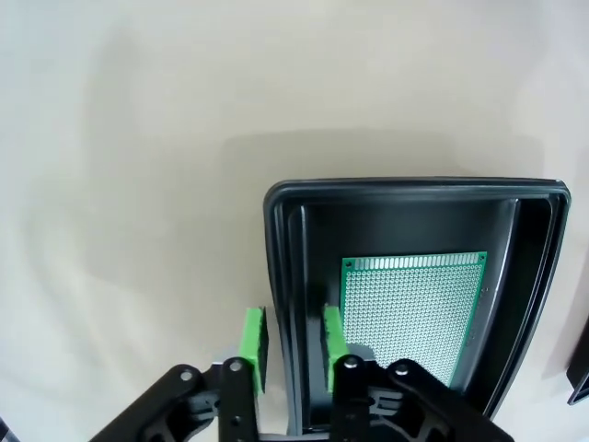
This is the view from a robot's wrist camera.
distance to the spot at pixel 167,331 minus distance to the spot at pixel 159,76: 4.5 centimeters
distance the spot at pixel 379,319 to the spot at pixel 225,308: 8.3 centimeters
camera range to the spot at pixel 225,308: 16.8 centimeters
3D distance between the spot at pixel 76,98 and the spot at pixel 159,76: 4.7 centimeters
more remote of the spot at pixel 379,319 and the spot at pixel 225,153: The spot at pixel 379,319
